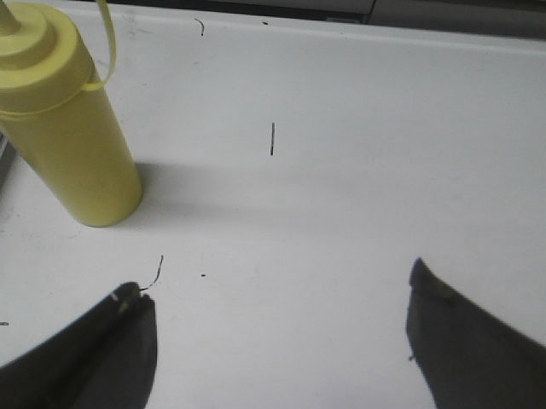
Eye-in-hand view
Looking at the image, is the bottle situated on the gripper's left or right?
That's left.
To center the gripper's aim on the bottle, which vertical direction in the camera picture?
Should be up.
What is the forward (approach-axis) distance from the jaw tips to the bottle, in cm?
The bottle is 13 cm ahead.
